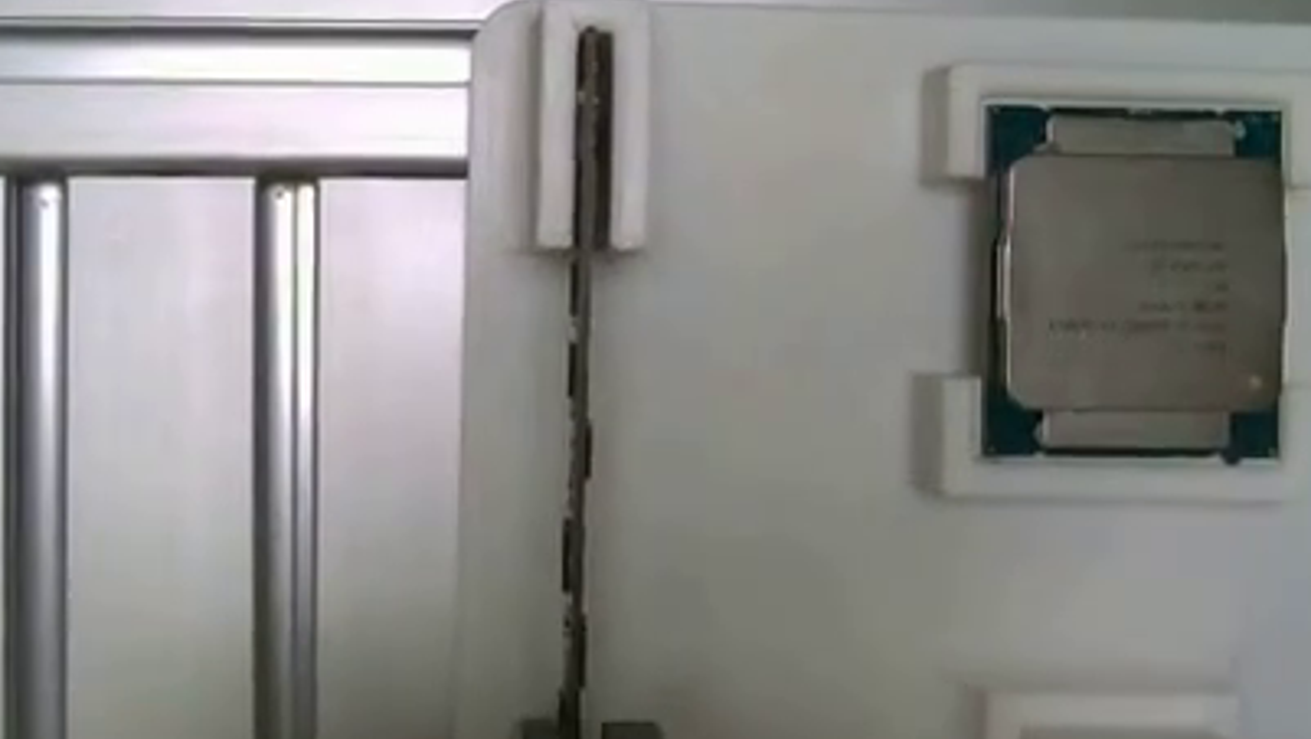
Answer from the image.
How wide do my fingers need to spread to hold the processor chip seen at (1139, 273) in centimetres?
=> 4.3cm
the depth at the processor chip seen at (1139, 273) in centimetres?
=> 18.7cm
